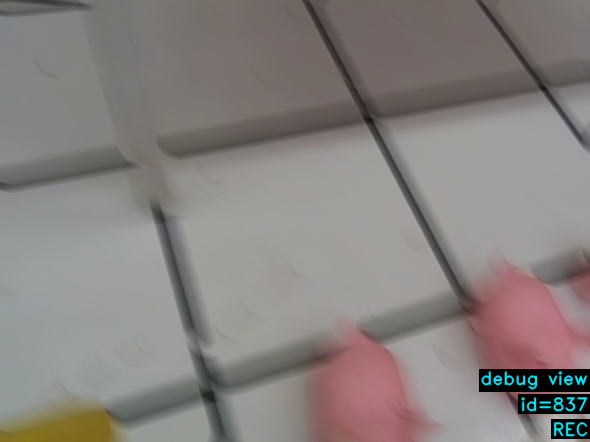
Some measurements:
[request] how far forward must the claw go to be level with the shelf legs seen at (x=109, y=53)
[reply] 0.083 metres
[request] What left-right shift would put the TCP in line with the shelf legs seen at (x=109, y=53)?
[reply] 0.064 metres left
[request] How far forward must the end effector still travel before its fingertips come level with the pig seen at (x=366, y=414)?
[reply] 0.050 metres
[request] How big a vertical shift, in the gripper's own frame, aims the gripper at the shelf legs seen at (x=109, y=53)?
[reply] 0.051 metres up
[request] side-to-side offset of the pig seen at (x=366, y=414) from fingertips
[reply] 0.005 metres right
